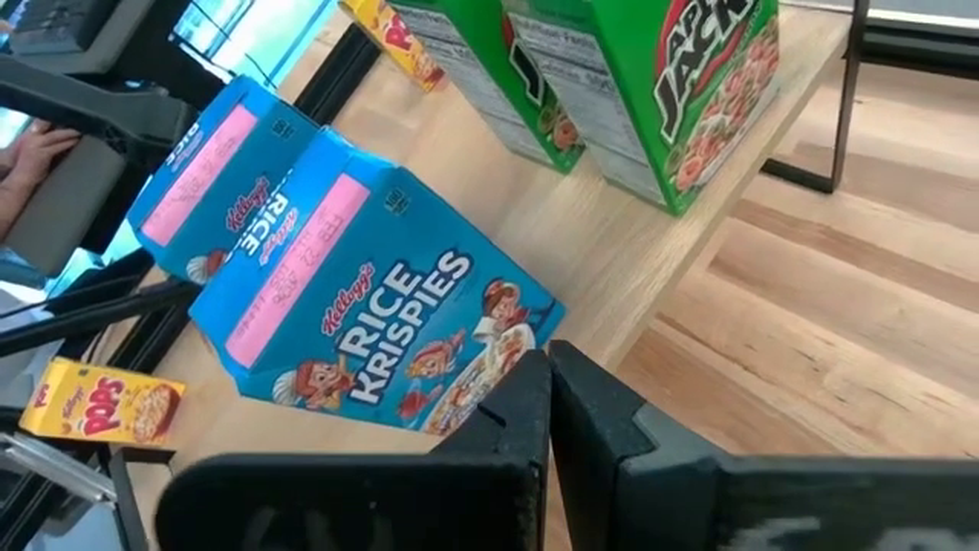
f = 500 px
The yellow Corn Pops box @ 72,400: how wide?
78 mm
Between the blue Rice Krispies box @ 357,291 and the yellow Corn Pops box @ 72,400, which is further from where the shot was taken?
The yellow Corn Pops box
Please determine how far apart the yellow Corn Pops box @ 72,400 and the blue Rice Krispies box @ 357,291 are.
547 mm
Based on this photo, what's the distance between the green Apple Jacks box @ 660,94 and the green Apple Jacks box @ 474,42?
70 mm
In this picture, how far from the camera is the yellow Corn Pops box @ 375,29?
507 mm
